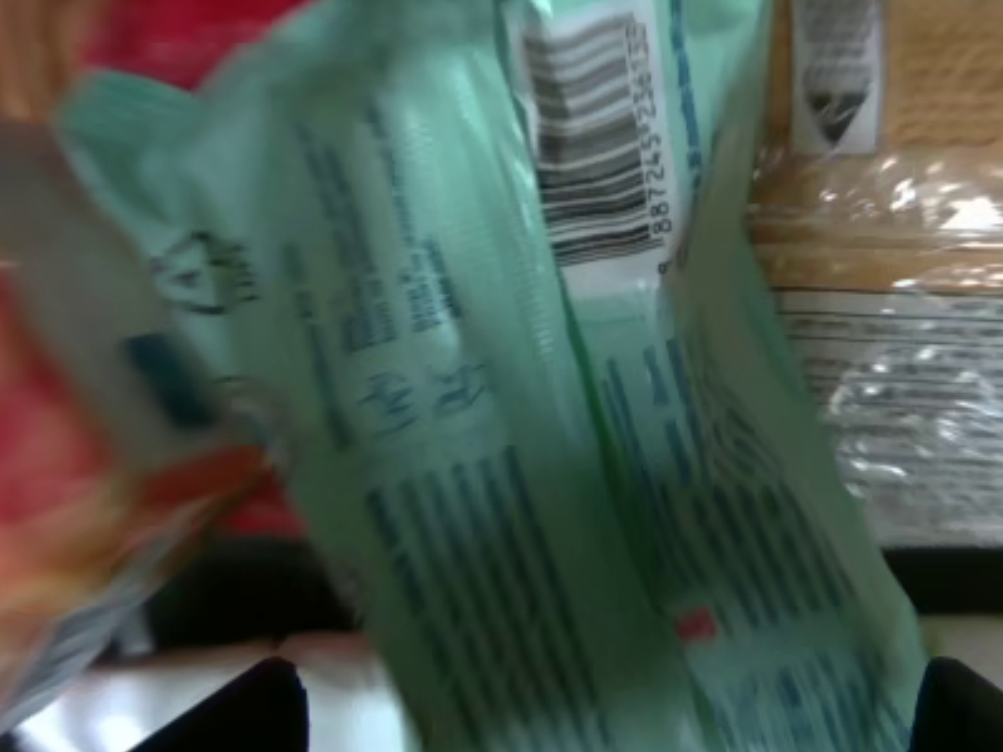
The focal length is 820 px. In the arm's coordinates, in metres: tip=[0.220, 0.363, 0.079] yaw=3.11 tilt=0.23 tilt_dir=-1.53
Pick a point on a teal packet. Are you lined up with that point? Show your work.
Teal packet: pixel (428, 204)
Spot straight below the gripper: (591, 707)
Gap right in the image ≈ -0.018 m
Gap up in the image ≈ 0.056 m
Image right, in the arm's axes = (cos(yaw), sin(yaw)) = (cos(3.11), sin(3.11)) = (-1.000, 0.032)
Image up, in the arm's axes = (-sin(yaw), cos(yaw)) = (-0.032, -1.000)
Move = gap right * image right + gap up * image up = -0.018 * (-1.000, 0.032) + 0.056 * (-0.032, -1.000) = (0.016, -0.057) m
New position = tip + move = (0.220, 0.363) + (0.016, -0.057) = (0.236, 0.306) m
Distance to move = sqrt(0.016^2 + (-0.057)^2) = 0.059 m
Lined up (within 0.02 m)? 0.059 >= 0.02, so no
